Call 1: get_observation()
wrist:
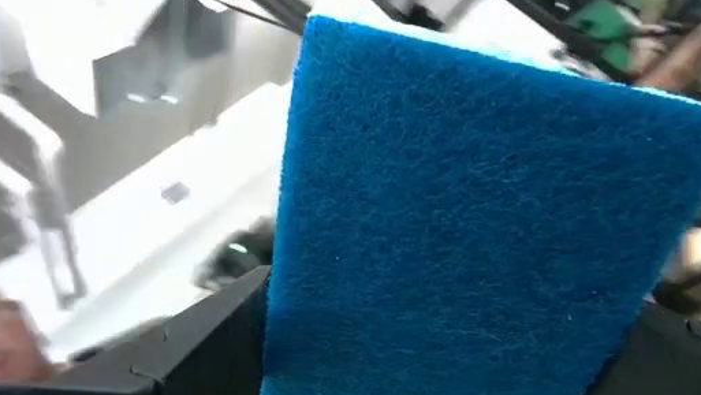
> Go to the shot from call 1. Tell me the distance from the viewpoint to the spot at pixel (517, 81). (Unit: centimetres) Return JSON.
{"estimate_cm": 6.0}
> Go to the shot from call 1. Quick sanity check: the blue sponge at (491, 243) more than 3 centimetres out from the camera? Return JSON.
{"estimate": true}
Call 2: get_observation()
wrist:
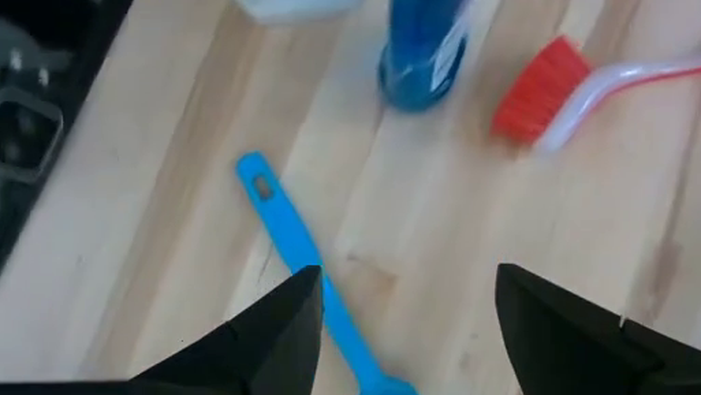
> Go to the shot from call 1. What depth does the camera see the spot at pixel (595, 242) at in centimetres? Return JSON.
{"estimate_cm": 6.6}
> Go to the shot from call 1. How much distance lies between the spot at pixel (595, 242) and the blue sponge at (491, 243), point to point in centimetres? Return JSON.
{"estimate_cm": 1.6}
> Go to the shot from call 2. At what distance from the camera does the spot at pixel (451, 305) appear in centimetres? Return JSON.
{"estimate_cm": 25.8}
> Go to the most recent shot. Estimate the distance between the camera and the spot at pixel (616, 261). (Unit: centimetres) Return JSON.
{"estimate_cm": 25.5}
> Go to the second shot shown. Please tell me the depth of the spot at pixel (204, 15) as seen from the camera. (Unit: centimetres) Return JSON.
{"estimate_cm": 30.3}
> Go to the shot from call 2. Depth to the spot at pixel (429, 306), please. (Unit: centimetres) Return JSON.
{"estimate_cm": 25.9}
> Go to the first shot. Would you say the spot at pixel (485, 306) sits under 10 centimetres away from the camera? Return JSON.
{"estimate": true}
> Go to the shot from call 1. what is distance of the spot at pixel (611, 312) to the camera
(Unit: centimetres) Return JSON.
{"estimate_cm": 7.1}
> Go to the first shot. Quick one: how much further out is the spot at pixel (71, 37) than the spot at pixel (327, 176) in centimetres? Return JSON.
{"estimate_cm": 205.0}
